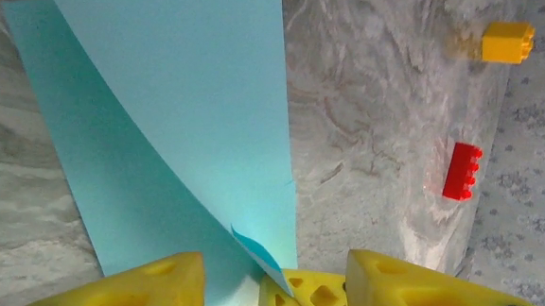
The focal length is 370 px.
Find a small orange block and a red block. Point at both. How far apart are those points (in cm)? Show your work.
Small orange block: at (506, 41), depth ≈ 39.2 cm
Red block: at (466, 154), depth ≈ 40.8 cm
Offset across the image ≈ 12.7 cm
Depth offset = 40.8 − 39.2 = 1.6 cm
Total distance = √(offset across the image² + depth offset²) = √(12.7² + 1.6²) = 12.8 cm
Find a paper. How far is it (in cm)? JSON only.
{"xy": [157, 78], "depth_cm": 12.5}
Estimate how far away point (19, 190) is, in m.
0.101
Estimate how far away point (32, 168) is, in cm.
10.2
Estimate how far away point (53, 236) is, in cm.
11.1
